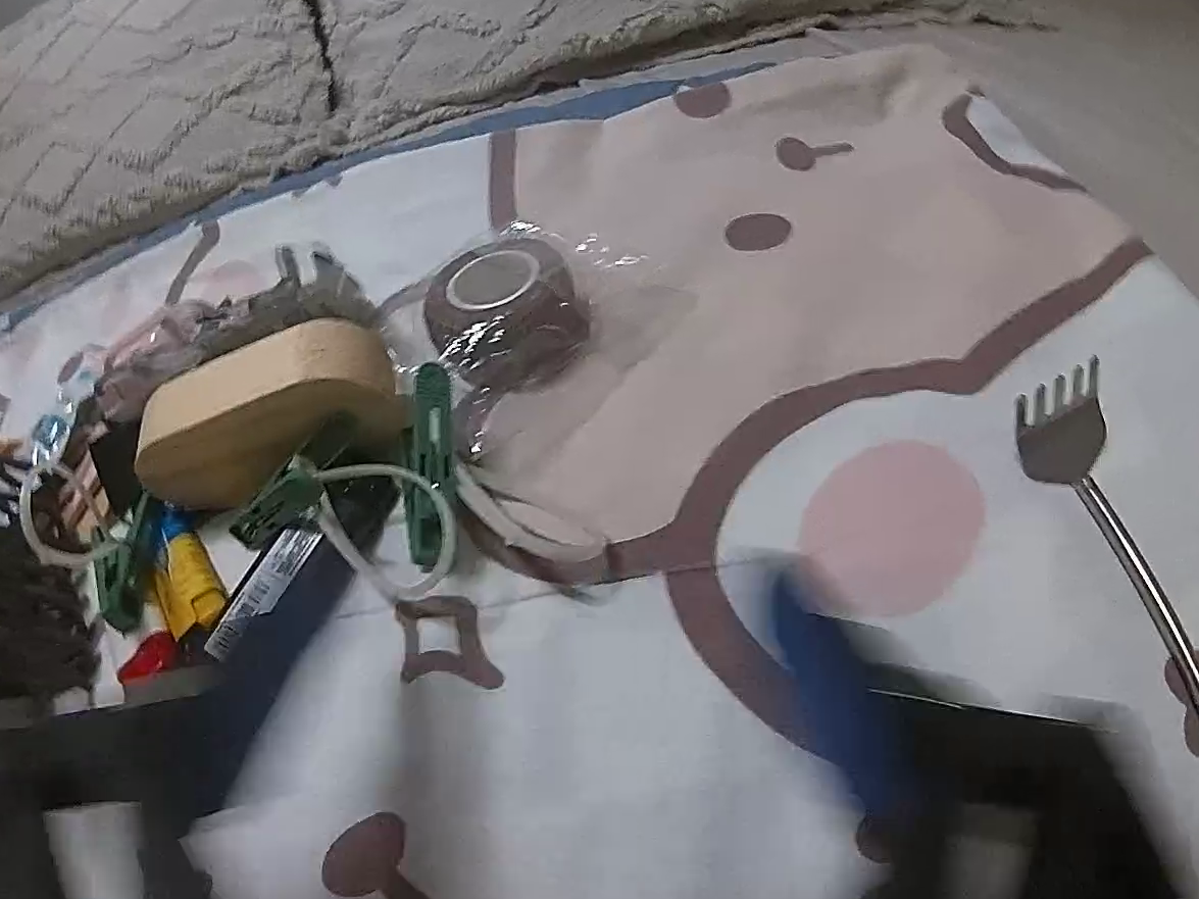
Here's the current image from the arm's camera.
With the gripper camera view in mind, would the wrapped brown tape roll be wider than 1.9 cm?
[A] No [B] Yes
B
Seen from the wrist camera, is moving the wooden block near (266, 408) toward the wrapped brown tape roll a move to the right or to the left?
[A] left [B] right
B
